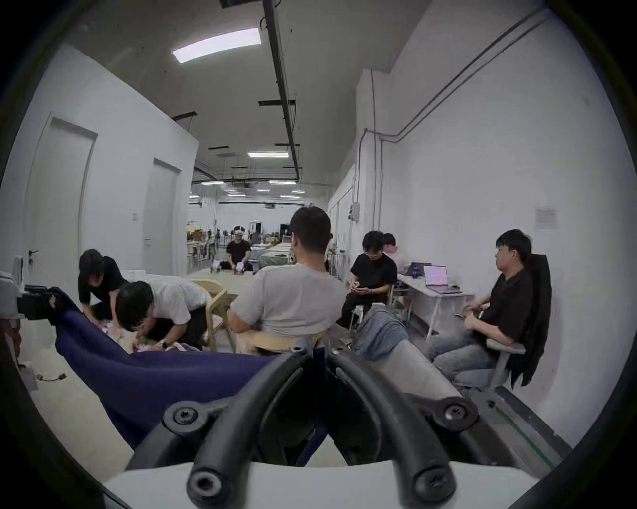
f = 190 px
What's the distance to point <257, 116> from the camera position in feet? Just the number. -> 15.2
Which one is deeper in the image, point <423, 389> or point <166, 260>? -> point <166, 260>
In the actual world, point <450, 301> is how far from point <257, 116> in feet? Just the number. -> 21.5
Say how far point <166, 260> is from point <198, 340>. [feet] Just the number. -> 9.1
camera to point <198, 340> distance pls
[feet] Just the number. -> 3.4
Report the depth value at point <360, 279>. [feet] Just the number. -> 6.7
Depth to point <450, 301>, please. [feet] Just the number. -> 5.6
